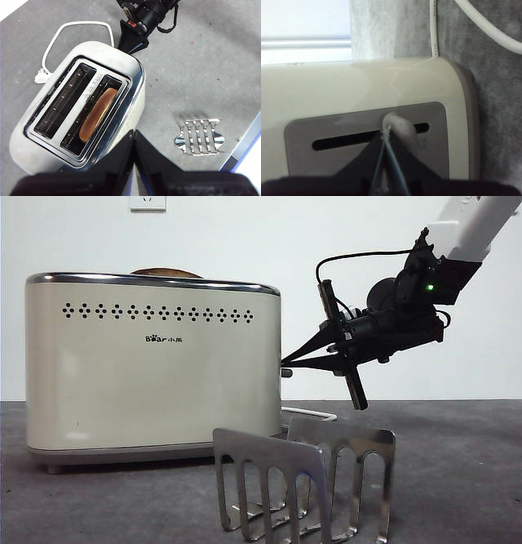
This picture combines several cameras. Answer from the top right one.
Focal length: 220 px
Operator: what is distance of the knob located at (398, 123) to the camera
Options: 1.625 m | 0.153 m | 0.336 m | 0.739 m
Robot: 0.153 m
Operator: From where the camera sits, does the surface at (374, 33) lie nearer than the surface at (359, 117)?
Options: No | Yes
Robot: No
Operator: camera to the surface at (391, 172) longer than camera to the surface at (415, 89)?
Options: No | Yes
Robot: No
Operator: quick q: the surface at (319, 137) under 0.08 m from the cam?
Options: No | Yes
Robot: No
Operator: At what distance from the camera does the surface at (386, 20) appear?
Options: 0.457 m | 0.691 m | 1.585 m | 1.047 m
Robot: 0.457 m
Operator: Estimate depth: the surface at (273, 75).
Options: 0.073 m | 0.157 m | 0.034 m
Robot: 0.157 m
Operator: How much is the distance from the surface at (391, 172) to the knob located at (398, 123)?
Options: 0.052 m | 0.035 m
Robot: 0.052 m
